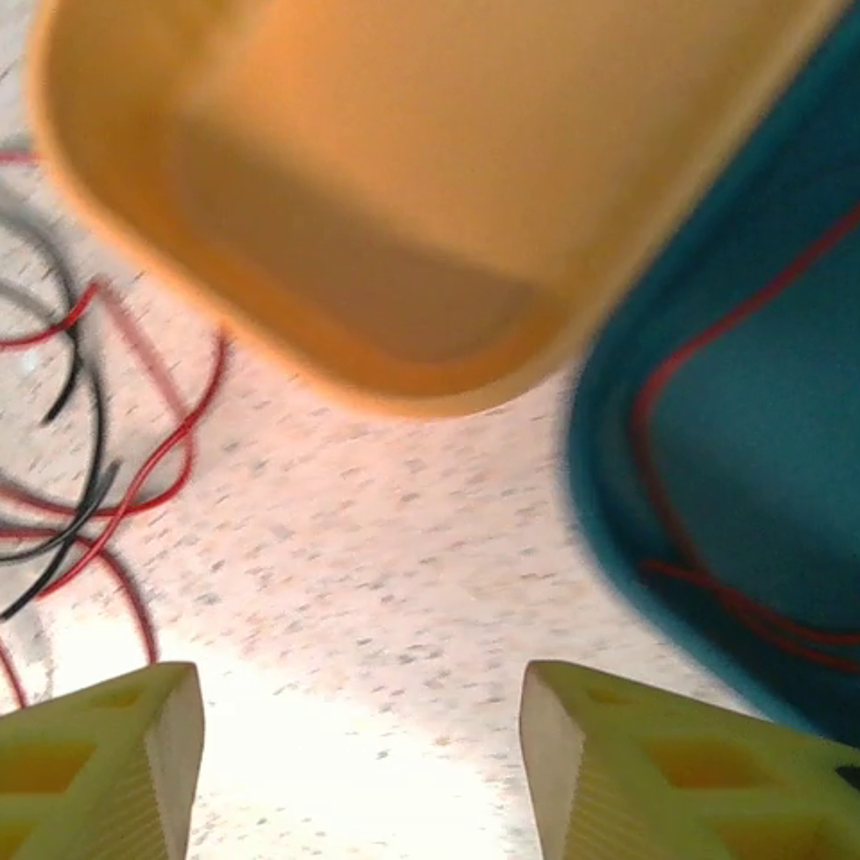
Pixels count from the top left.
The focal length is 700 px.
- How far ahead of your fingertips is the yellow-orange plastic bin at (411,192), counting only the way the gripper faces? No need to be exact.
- 0.17 m.
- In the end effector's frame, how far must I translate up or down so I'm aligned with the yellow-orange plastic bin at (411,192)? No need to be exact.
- Up by 0.04 m.
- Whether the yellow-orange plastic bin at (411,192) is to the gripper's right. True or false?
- True.
